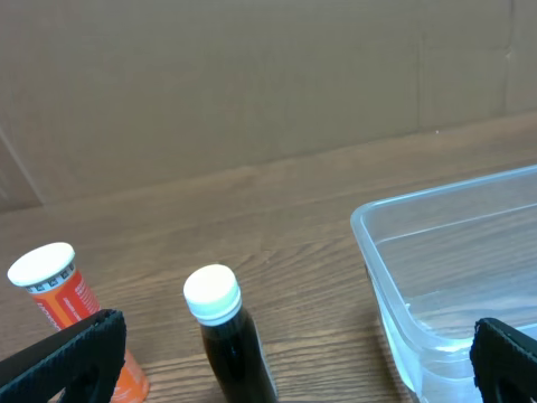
Is it false that the container seen at column 518, row 246 sits right of the photo's centre?
no
Would panning the wrist camera slightly right bring the container seen at column 518, row 246 nearer the image centre?
yes
